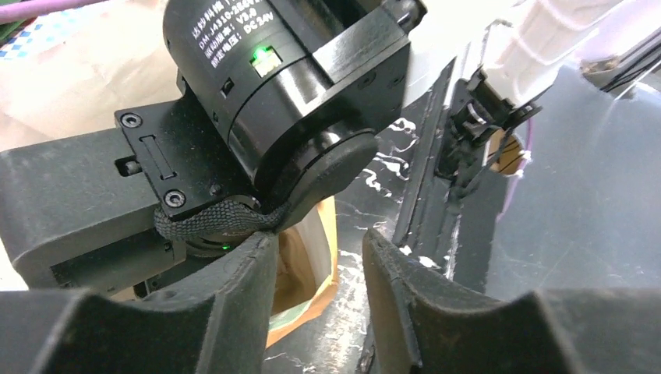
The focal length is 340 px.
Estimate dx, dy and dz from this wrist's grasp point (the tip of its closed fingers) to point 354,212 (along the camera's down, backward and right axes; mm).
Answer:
(12, -303, 42)

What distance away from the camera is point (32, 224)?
3.93 inches

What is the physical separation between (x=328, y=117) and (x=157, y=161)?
0.07 m

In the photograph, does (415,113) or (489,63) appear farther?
(415,113)

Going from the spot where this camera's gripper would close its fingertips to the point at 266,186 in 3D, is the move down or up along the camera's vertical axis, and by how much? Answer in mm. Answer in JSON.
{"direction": "up", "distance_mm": 19}

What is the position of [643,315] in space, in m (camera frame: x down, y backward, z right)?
(0.012, -0.032, 0.031)

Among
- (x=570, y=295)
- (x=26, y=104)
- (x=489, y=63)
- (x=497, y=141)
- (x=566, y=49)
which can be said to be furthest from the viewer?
(x=497, y=141)

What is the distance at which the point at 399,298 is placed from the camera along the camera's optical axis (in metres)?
0.07

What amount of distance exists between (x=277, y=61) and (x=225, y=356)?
78 millimetres

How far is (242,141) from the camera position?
107mm

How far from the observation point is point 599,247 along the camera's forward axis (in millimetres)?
501

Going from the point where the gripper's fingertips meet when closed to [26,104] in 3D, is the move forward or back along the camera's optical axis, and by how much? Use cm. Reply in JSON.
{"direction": "forward", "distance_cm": 3.8}

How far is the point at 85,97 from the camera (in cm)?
20.2

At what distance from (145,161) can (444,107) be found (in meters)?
0.52

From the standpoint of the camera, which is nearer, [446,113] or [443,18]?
[443,18]

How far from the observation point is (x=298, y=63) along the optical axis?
3.83 inches

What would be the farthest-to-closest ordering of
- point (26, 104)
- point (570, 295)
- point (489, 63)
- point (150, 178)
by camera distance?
point (489, 63) → point (26, 104) → point (150, 178) → point (570, 295)

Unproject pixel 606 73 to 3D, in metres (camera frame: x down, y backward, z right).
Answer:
(-0.219, -0.624, 0.528)

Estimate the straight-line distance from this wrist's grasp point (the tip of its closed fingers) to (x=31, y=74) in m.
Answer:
0.17

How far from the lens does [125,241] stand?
0.417ft

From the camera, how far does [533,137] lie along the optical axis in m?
0.56

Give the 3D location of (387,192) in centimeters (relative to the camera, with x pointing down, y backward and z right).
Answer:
(0.3, -47.3, 8.9)

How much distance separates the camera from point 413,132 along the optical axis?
520 mm

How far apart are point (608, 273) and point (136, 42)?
24.99 inches

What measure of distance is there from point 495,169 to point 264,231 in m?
0.49

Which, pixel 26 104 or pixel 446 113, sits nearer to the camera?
pixel 26 104

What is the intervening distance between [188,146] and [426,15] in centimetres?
9.6
